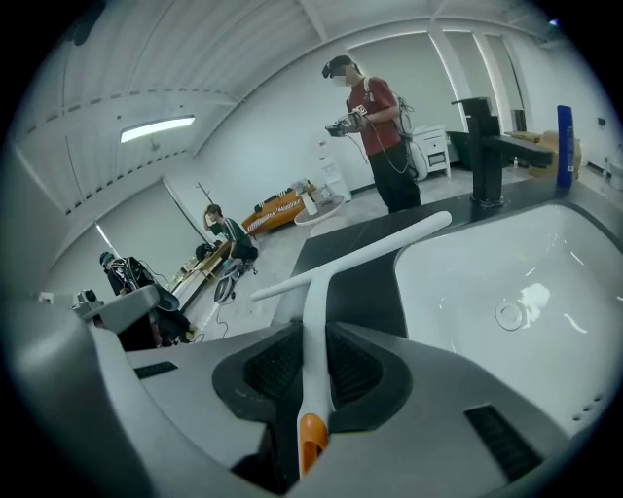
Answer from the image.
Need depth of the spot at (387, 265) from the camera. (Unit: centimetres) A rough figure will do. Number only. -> 22
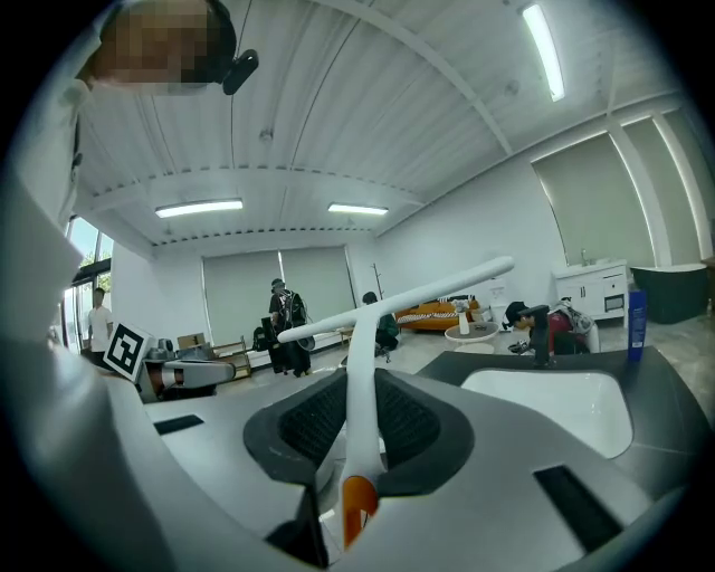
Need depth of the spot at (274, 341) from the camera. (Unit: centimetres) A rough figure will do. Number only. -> 281
